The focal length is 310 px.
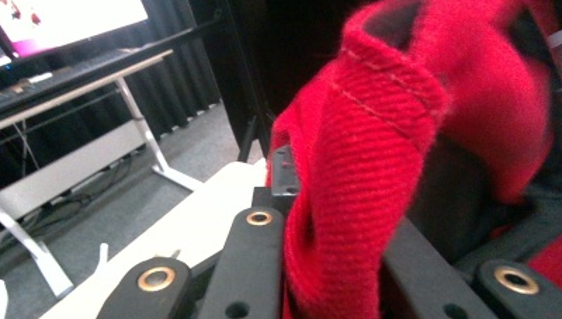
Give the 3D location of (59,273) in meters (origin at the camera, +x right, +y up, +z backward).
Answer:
(-0.981, -0.505, -1.321)

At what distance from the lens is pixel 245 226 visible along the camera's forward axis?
3.00 inches

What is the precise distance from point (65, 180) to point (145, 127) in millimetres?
475

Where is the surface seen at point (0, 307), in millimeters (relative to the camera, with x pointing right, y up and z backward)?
(-1190, -627, -1266)

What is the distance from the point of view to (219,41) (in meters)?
1.386

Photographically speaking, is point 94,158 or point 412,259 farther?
point 94,158

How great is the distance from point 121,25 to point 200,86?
1020 millimetres

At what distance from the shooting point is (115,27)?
1468 mm

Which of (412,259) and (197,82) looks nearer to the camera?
(412,259)

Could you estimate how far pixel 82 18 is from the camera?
1365 mm

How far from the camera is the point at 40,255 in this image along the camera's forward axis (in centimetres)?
142.3

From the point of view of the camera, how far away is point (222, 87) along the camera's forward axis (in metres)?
1.484

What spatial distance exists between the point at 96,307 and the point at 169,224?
165mm

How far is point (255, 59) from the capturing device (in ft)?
4.796

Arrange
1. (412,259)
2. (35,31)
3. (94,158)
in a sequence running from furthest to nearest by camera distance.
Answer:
(94,158), (35,31), (412,259)

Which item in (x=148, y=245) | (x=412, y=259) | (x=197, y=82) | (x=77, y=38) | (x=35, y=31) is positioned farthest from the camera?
(x=197, y=82)

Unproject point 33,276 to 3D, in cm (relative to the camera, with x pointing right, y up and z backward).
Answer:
(-115.2, -54.2, -138.3)

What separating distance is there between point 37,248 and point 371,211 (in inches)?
72.52

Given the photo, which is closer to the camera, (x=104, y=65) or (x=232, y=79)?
(x=104, y=65)

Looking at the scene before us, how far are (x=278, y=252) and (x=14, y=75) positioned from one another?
5.717 feet

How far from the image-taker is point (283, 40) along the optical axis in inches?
53.78

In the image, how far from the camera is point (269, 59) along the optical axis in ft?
4.860

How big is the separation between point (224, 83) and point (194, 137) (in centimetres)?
88.0
